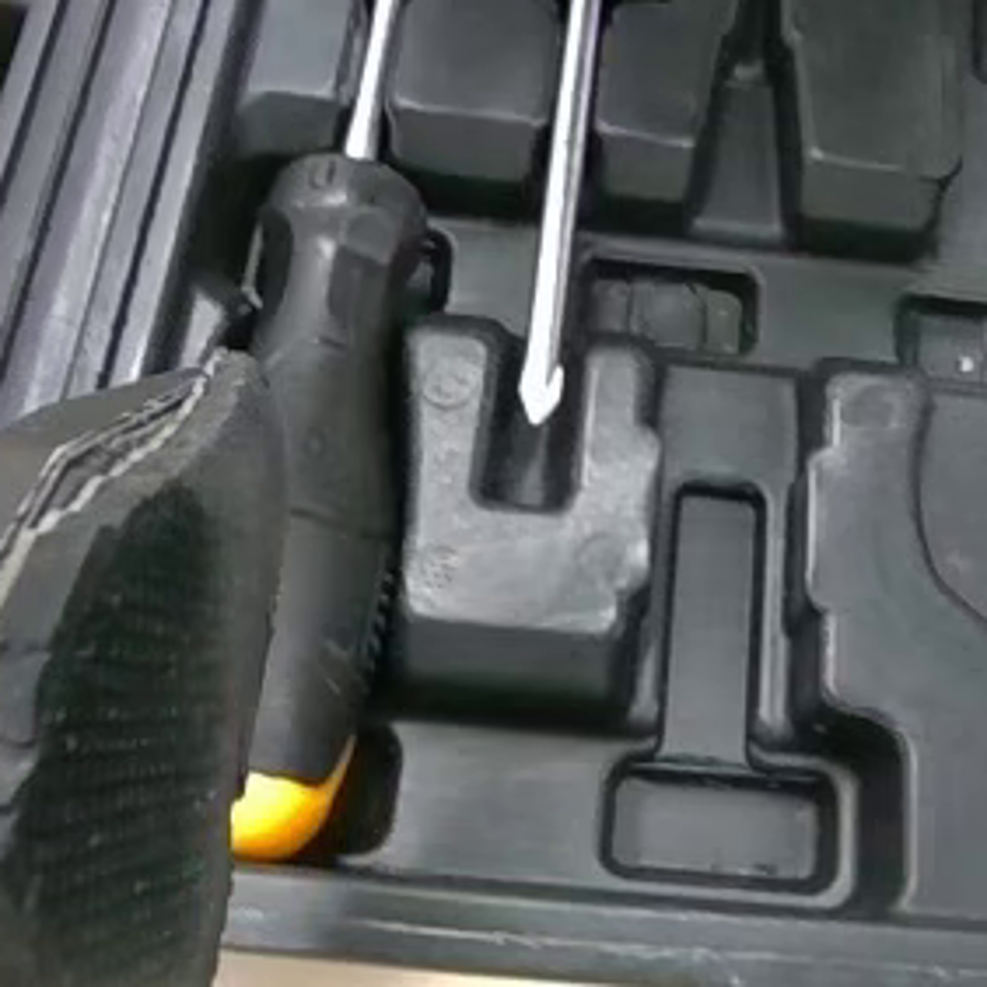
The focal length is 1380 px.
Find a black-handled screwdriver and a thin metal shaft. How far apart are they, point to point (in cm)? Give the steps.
Black-handled screwdriver: at (344, 218), depth: about 17.4 cm
Thin metal shaft: at (586, 1), depth: about 19.0 cm
Difference in the image plane: about 4.4 cm
Depth difference = 19.0 - 17.4 = 1.6 cm
Total distance = sqrt(difference in the image plane^2 + depth difference^2) = sqrt(4.4^2 + 1.6^2) = 4.7 cm
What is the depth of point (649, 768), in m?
0.158
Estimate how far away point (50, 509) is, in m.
0.068
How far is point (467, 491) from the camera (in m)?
0.162
